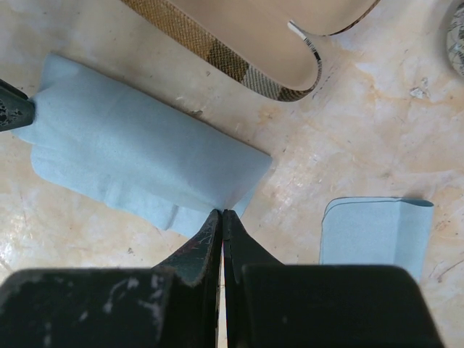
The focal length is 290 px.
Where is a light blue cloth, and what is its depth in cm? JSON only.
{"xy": [366, 230], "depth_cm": 18.2}
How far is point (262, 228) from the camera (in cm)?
18.4
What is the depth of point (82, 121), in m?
0.14
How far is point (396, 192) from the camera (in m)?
0.18
